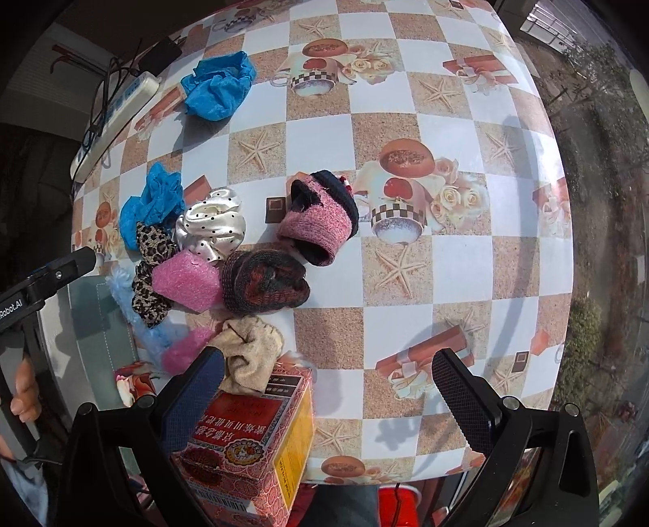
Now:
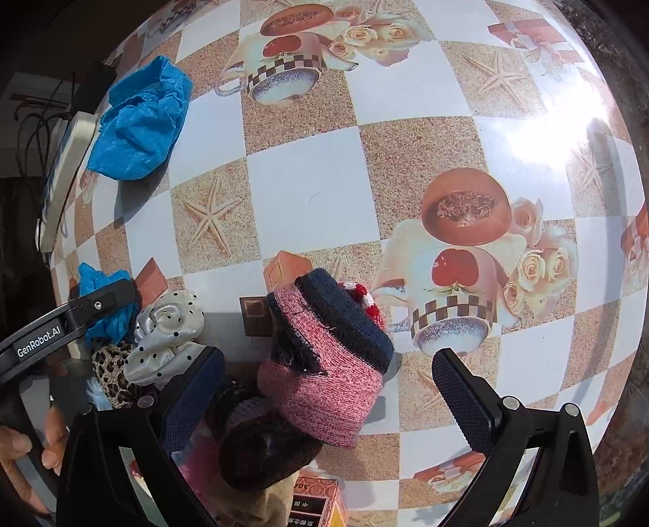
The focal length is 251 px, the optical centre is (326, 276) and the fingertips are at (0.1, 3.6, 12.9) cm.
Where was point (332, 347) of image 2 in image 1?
[326, 197]
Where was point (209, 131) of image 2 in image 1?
[263, 105]
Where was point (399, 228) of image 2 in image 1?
[366, 164]
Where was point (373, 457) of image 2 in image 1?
[342, 335]
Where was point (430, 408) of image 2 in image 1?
[385, 284]
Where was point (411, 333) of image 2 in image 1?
[370, 223]
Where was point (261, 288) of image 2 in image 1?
[283, 191]
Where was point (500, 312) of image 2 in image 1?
[429, 219]
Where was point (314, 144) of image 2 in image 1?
[325, 120]
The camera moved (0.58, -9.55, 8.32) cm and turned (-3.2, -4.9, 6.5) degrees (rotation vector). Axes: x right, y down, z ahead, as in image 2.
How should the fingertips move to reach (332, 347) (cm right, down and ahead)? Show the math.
Same point in image 1: (326, 197)
Lens distortion: small
Without the rotation = (326, 197) rotated by (3.2, 4.9, -6.5) degrees = (338, 180)
Parallax in y = 180 - 347 = -167 px
Pixels from centre = 180 - 276 = -96 px
Depth = (focal length * move down - pixels from centre * move ahead) / parallax = (251 * (-9.55) - (-96) * 8.32) / (-167) = (-2397.05 - (-798.72)) / (-167) = -1598.33 / (-167) = 9.6 cm
Right of the camera = (x - centre x) * depth / focal length = (332 - 326) * 9.6 / 251 = 0.2 cm
Down from the camera = (y - centre y) * depth / focal length = (347 - 276) * 9.6 / 251 = 2.7 cm
From the fingertips = (right, down, depth) - fingertips = (0.2, 2.7, 9.6) - (0.1, 3.6, 12.9) = (0.1, -0.9, -3.3) cm
Is that point where the fingertips would close? maybe
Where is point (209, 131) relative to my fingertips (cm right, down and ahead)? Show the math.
Same point in image 1: (263, 105)
Lens distortion: large, but it mostly cancels out here
Without the rotation = (263, 105) rotated by (3.2, 4.9, -6.5) degrees = (263, 95)
Parallax in x = 263 - 209 = 54 px
Pixels from centre = 263 - 326 = -63 px
Depth = (focal length * move right - pixels from centre * move ahead) / parallax = (251 * 0.58 - (-63) * 8.32) / 54 = (145.58 - (-524.16)) / 54 = 669.74 / 54 = 12.4 cm
Right of the camera: about -7.3 cm
Down from the camera: about -9.0 cm
From the fingertips = (right, down, depth) - fingertips = (-7.3, -9.0, 12.4) - (0.1, 3.6, 12.9) = (-7.4, -12.6, -0.5) cm
Is that point where the fingertips would close? no
